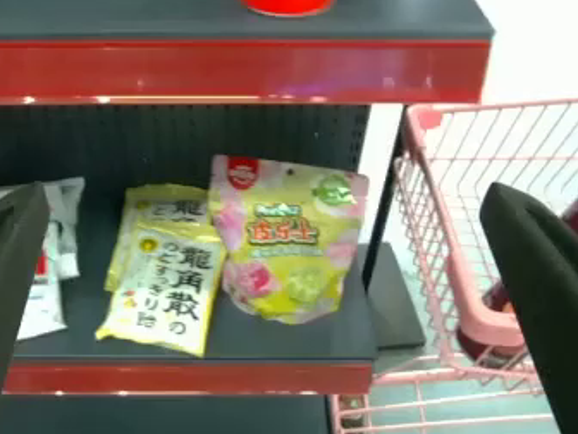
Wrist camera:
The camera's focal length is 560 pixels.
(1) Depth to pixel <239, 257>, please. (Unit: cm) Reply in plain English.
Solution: Estimated at 65.1 cm.
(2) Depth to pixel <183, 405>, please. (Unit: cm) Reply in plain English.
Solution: Estimated at 99.6 cm.
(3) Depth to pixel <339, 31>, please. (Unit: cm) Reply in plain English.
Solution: Estimated at 36.6 cm.
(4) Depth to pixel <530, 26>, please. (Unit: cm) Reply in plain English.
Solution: Estimated at 239.0 cm.
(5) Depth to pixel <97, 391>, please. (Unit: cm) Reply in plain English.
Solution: Estimated at 65.0 cm.
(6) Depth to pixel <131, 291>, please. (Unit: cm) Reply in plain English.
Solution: Estimated at 67.8 cm.
